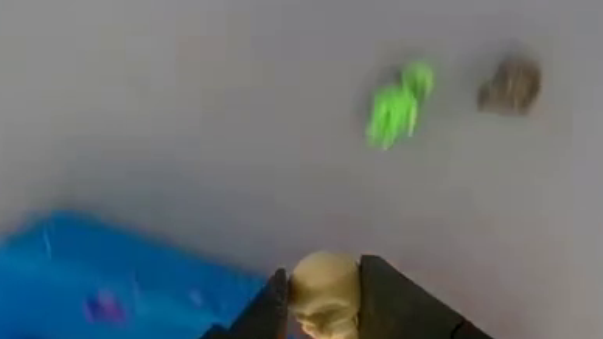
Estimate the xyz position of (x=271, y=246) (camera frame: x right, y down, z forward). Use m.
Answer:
(-0.016, 0.040, 0.258)

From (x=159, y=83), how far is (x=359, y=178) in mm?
102

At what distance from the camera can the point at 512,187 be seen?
244 mm

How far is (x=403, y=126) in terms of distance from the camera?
0.738 ft

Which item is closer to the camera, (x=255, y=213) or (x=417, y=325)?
(x=417, y=325)

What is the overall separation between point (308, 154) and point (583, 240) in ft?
0.465

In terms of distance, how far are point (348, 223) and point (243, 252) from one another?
57 millimetres

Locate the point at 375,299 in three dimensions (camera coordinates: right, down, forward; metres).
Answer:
(0.012, 0.022, 0.084)

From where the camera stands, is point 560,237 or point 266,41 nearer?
point 266,41

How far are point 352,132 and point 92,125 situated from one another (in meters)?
0.121

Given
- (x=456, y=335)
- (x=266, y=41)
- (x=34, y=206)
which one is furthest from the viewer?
(x=34, y=206)

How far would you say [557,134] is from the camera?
23.3 centimetres

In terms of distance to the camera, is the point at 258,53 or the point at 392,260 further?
the point at 392,260

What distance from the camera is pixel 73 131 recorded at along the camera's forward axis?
231mm

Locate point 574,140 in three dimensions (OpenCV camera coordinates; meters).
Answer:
(0.120, -0.012, 0.235)

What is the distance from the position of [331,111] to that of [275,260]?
85mm

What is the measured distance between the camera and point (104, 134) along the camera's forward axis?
0.231 meters

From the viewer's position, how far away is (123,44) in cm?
21.4

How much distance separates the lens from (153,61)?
21.8 centimetres

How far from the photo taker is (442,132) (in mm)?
232

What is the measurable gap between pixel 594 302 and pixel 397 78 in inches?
6.44

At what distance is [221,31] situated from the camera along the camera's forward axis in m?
0.213

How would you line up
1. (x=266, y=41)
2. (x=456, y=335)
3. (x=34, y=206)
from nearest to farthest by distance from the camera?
1. (x=456, y=335)
2. (x=266, y=41)
3. (x=34, y=206)
